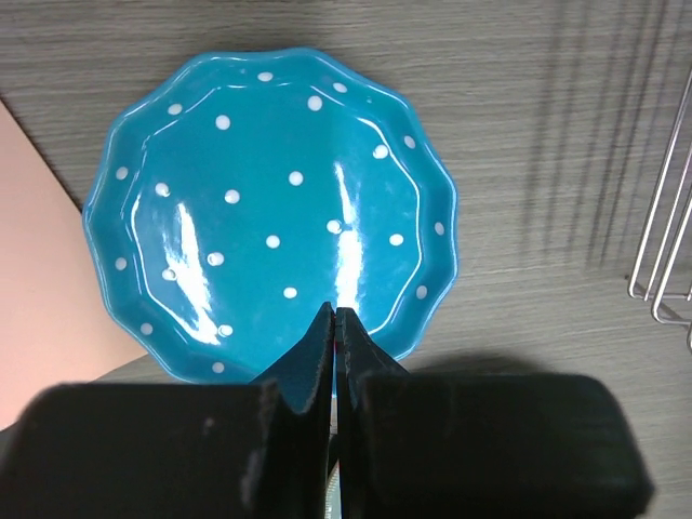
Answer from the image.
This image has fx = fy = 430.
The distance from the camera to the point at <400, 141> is 0.223 meters.
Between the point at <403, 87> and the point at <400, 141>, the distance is 0.032 meters.
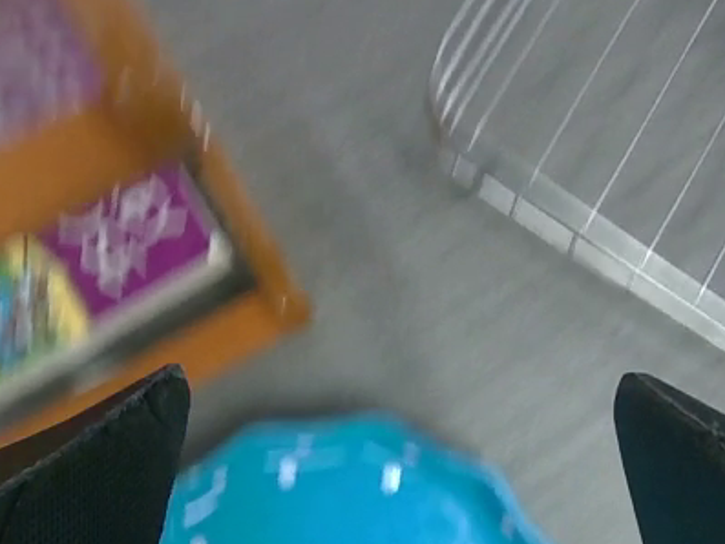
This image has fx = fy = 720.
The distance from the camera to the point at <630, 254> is 0.324 meters.
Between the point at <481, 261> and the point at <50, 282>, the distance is 0.175 meters.
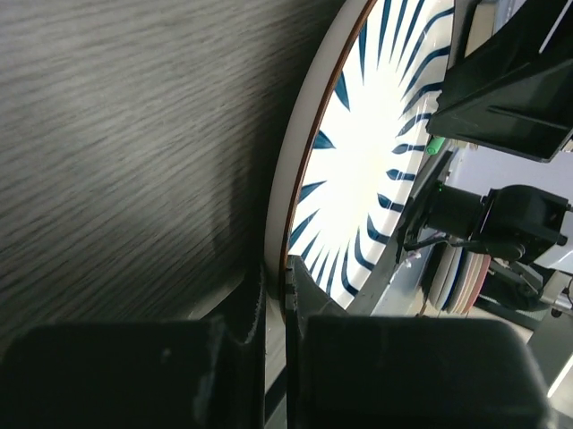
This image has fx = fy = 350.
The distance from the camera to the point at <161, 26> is 0.078 meters.
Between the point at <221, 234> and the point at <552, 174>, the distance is 0.733 meters.
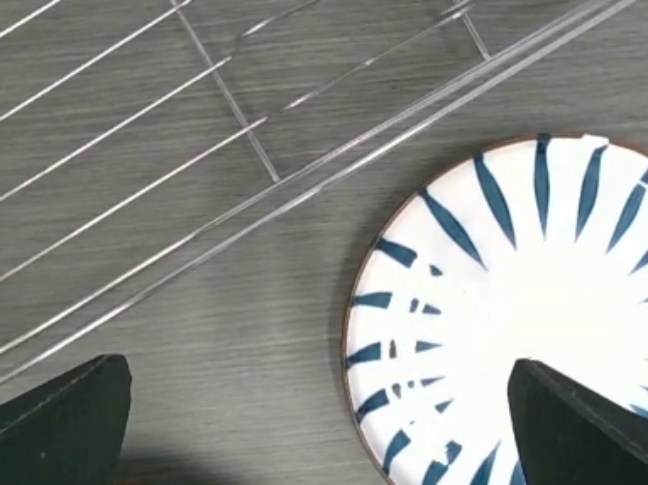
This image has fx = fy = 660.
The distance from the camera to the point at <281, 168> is 0.323 meters.
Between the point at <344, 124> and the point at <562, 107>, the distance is 0.107 meters.
